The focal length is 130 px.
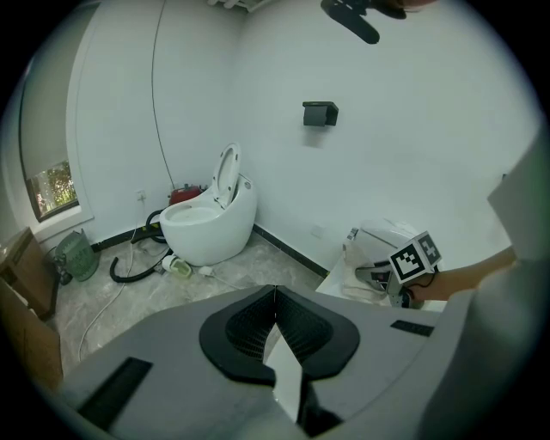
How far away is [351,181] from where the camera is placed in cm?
64.8

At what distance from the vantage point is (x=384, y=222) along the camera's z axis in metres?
0.40

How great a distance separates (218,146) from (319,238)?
4.425 ft

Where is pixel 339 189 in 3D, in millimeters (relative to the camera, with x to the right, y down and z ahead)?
(377, -174, 702)

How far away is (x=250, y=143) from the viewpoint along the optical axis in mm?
1039

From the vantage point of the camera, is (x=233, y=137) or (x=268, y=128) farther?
(x=233, y=137)

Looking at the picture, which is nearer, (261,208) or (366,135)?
(366,135)

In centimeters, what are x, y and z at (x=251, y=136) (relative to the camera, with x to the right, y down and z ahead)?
(-21.2, -72.8, 100.8)

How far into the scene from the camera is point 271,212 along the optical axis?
1124 millimetres

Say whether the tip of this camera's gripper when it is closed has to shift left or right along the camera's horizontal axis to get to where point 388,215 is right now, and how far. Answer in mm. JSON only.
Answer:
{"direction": "right", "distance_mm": 596}

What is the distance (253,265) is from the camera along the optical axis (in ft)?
3.18

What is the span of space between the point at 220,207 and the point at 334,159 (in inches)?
31.74

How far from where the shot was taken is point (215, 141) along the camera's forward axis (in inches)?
46.05

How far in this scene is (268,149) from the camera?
3.080ft

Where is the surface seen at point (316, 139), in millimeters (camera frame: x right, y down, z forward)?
(250, -484, 692)

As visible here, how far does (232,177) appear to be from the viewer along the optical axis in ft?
2.35

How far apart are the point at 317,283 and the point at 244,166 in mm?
1206

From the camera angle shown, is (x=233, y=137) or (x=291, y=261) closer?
(x=291, y=261)

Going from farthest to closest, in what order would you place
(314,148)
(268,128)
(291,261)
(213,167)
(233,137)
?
(213,167), (233,137), (291,261), (268,128), (314,148)

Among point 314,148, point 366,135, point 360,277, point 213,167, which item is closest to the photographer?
point 360,277

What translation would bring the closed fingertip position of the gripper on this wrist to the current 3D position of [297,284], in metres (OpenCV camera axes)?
(0.152, 0.416, 0.757)

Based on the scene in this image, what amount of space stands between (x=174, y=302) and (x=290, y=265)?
855mm

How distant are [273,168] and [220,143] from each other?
76.0cm

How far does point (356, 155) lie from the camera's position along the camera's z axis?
1.920 ft

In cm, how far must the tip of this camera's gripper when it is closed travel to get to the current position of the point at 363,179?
72.7

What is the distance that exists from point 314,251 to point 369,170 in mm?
656

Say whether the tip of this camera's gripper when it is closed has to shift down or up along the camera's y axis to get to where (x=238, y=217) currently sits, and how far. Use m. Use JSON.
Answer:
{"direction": "up", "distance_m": 0.061}
